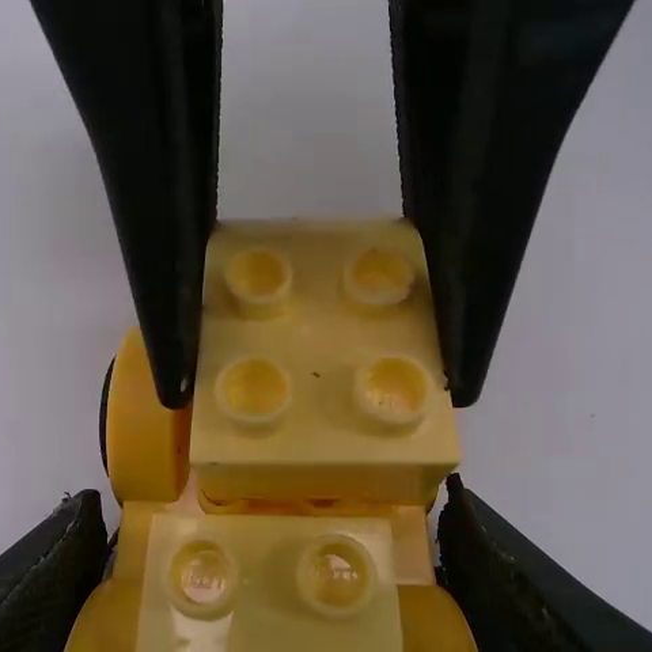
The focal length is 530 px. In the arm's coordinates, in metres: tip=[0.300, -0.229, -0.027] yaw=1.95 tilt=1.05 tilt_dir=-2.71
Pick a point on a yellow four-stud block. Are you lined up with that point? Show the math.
Yellow four-stud block: pixel (321, 353)
Where the gripper would land if lowered straight down: (262, 523)
Gap right in the picture: about 0.011 m
Gap up in the picture: about 0.011 m
Picture right, in the arm's axes = (cos(yaw), sin(yaw)) = (cos(1.95), sin(1.95)) = (-0.370, 0.929)
Picture up, in the arm's axes = (-sin(yaw), cos(yaw)) = (-0.929, -0.370)
Move = gap right * picture right + gap up * picture up = 0.011 * (-0.370, 0.929) + 0.011 * (-0.929, -0.370) = (-0.014, 0.006) m
Goal = tip + move = (0.300, -0.229) + (-0.014, 0.006) = (0.286, -0.223) m
Length of the move = sqrt((-0.014)^2 + 0.006^2) = 0.015 m
Lined up (within 0.02 m)? 0.015 < 0.02, so yes
